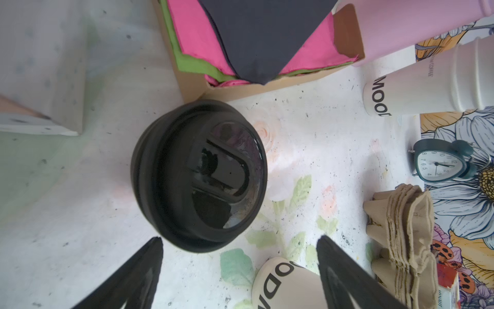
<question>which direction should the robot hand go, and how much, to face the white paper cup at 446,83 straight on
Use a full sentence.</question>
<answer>Pointing the fingers straight at the white paper cup at 446,83 calls for a shift of 26.7cm to the right and 5.9cm up.</answer>
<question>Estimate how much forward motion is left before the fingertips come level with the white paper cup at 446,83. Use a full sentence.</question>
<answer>Along the tool axis, the white paper cup at 446,83 sits beyond the tool tip by 17.5cm.</answer>
